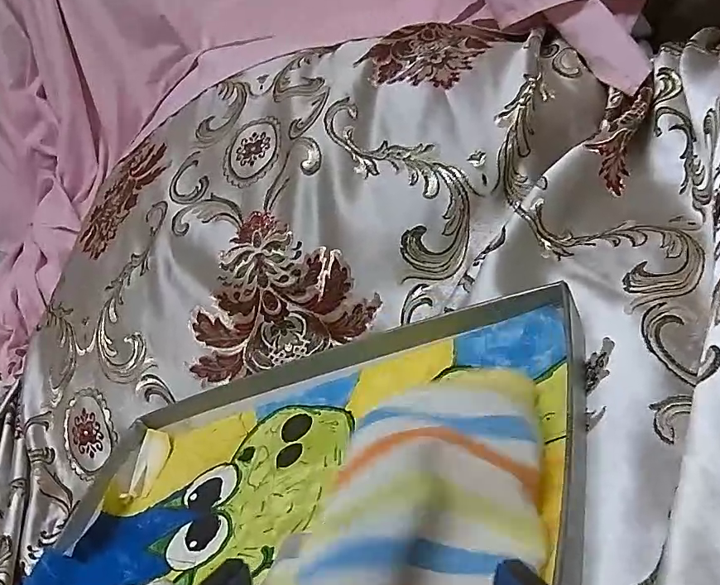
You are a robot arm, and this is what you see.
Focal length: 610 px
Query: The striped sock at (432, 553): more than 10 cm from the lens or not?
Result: yes
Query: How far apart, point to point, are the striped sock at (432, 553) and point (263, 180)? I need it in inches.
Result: 15.4 in
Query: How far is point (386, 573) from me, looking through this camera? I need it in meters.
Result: 0.198 m
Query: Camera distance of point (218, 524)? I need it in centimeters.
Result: 35.0 cm
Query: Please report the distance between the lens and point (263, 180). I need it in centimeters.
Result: 52.8 cm
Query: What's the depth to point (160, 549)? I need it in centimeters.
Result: 35.9 cm
